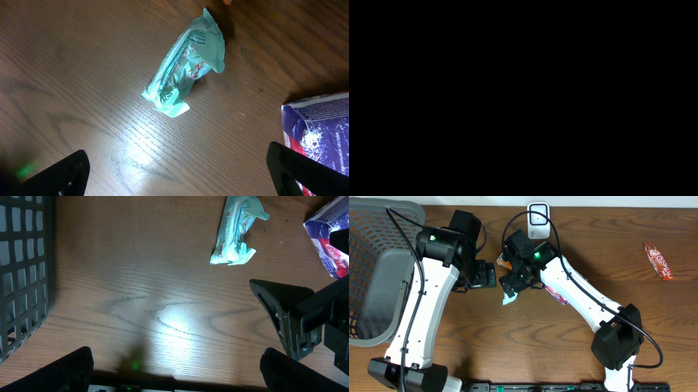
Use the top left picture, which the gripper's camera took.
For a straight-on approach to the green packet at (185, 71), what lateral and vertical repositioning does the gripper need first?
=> 0.5 inches to the right, 0.7 inches up
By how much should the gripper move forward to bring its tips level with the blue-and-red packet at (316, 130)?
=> 2.3 inches
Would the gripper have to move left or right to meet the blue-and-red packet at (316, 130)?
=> Right
